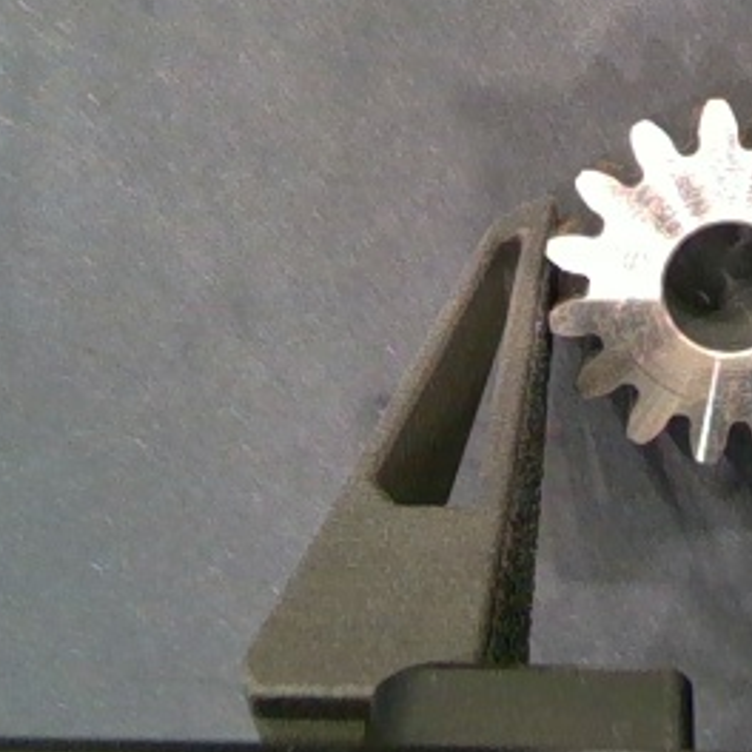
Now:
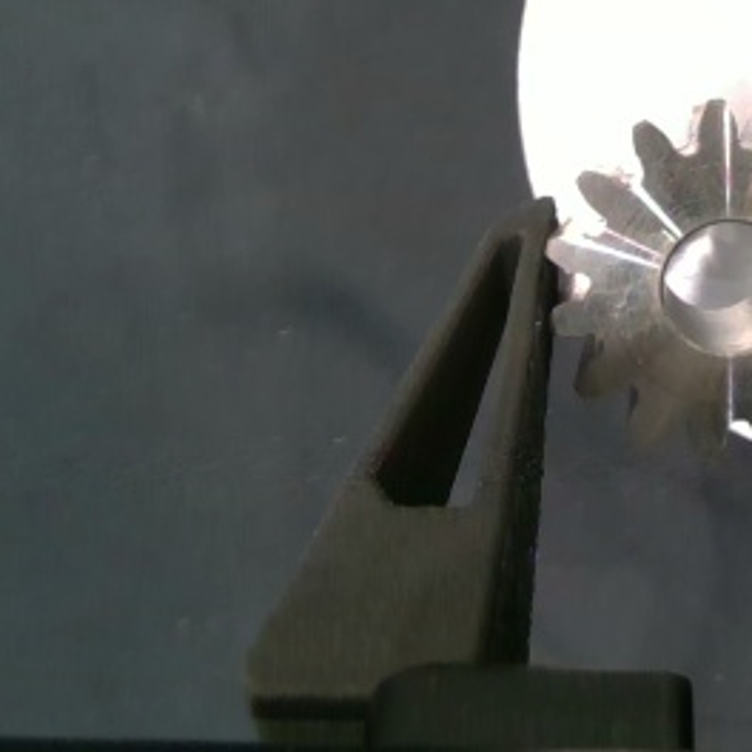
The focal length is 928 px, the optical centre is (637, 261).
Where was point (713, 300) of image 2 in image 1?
moved
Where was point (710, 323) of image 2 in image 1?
moved
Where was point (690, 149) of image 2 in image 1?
moved
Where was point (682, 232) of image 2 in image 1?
moved
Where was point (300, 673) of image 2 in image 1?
on the gripper
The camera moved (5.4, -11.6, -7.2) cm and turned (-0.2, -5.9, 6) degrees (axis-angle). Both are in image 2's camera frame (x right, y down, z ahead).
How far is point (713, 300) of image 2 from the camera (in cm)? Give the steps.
In image 1: it moved, so can't triangulate
Depth ≈ 10.6 cm
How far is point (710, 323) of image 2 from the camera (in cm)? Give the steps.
In image 1: it moved, so can't triangulate
Depth ≈ 10.6 cm
